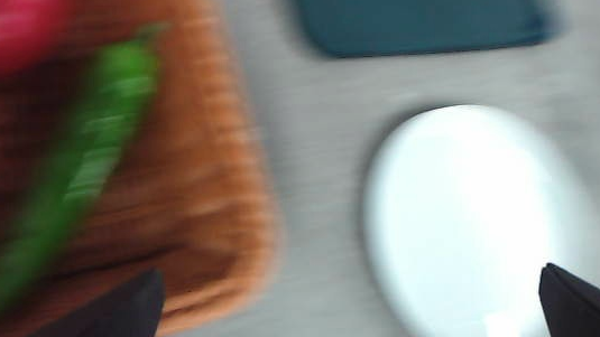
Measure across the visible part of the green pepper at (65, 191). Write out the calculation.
Physical size ≈ 14.7 cm
Opposite edges: (7, 308), (147, 28)
Size in pixels = √((147 - 7)² + (308 - 28)²) = 313 px
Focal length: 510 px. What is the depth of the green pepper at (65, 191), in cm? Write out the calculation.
Distance from the camera = focal length · physical size / size in pixels = 510 · 14.7 / 313 = 24.0 cm
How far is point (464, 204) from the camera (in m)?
0.370
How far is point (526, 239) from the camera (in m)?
0.385
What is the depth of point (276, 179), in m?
0.315
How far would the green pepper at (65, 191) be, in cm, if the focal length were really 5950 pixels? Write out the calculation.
Distance from the camera = focal length · physical size / size in pixels = 5950 · 14.7 / 313 = 279.4 cm
